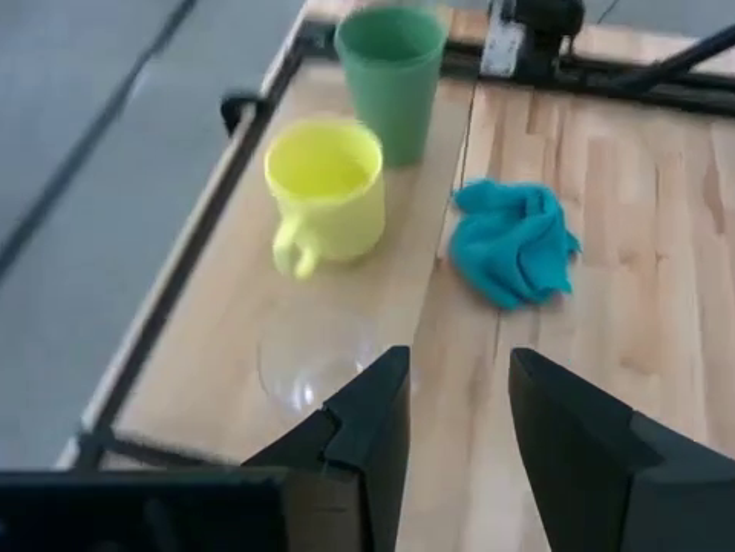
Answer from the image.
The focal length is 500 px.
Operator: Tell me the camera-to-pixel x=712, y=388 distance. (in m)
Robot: 0.48 meters.
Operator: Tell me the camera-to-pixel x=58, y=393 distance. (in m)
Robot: 1.44 meters.
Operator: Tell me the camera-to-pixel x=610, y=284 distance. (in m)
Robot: 0.56 meters.
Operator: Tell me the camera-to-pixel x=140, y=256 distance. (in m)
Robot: 1.65 meters.
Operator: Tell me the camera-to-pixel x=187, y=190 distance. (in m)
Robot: 1.77 meters.
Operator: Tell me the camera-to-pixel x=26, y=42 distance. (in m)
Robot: 2.24 meters.
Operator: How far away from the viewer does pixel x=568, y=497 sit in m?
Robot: 0.07 meters.
